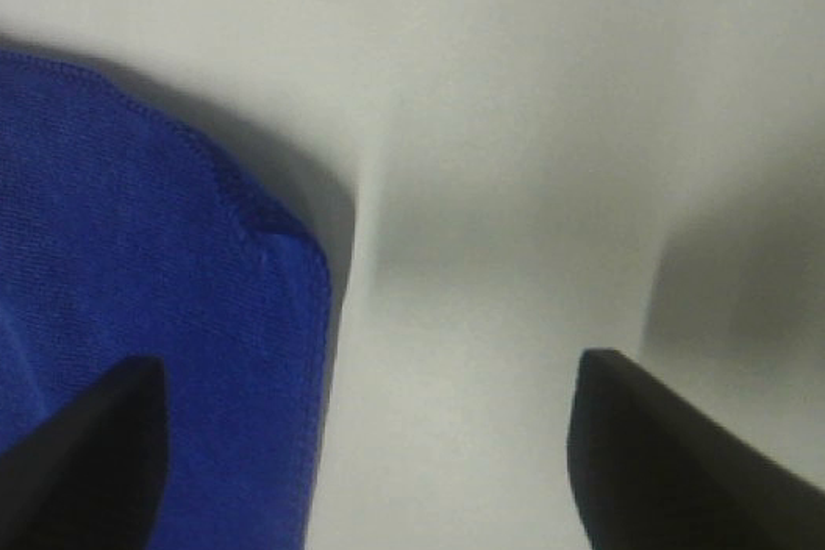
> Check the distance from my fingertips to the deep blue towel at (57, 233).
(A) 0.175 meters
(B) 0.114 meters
B
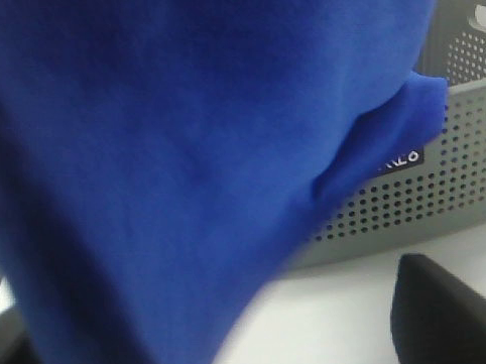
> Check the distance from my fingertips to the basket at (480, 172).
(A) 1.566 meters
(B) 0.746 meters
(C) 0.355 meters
C
